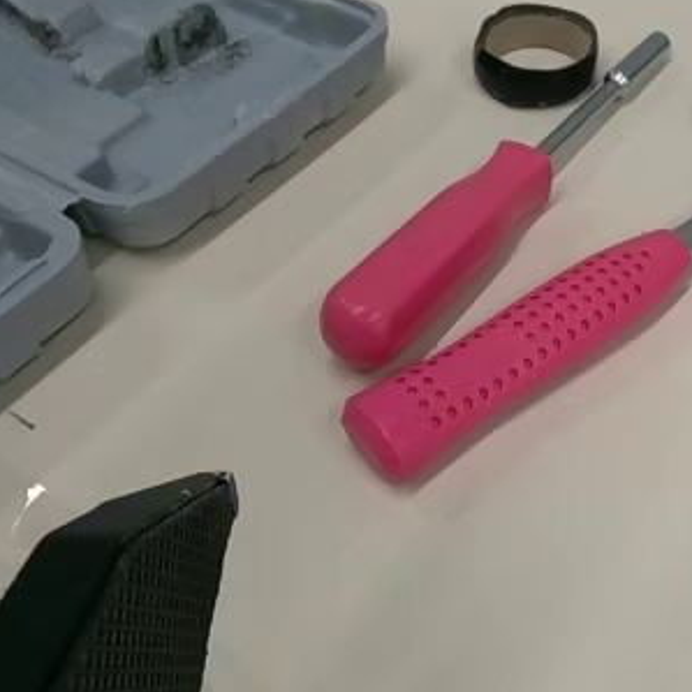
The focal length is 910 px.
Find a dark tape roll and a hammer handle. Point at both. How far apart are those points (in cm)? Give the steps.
Dark tape roll: pixel (517, 26), depth ≈ 30.5 cm
Hammer handle: pixel (415, 415), depth ≈ 20.0 cm
Offset across the image ≈ 13.4 cm
Depth offset = 30.5 − 20.0 = 10.5 cm
Distance = √(offset across the image² + depth offset²) = √(13.4² + 10.5²) = 17.0 cm
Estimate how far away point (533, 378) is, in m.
0.210
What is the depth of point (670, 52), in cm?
30.1
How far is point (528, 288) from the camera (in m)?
0.238
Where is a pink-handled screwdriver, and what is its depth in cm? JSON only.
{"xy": [445, 246], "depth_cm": 22.7}
